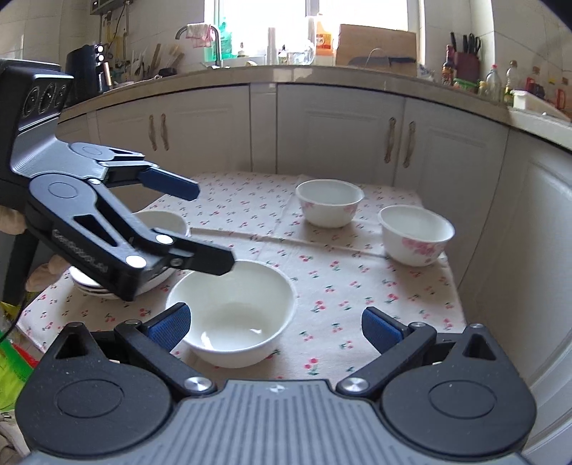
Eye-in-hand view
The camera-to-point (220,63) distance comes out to 101.4 cm.
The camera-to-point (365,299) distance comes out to 29.0 cm.
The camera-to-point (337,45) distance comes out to 90.8 cm.
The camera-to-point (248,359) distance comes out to 20.0 cm.
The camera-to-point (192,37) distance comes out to 88.7 cm.
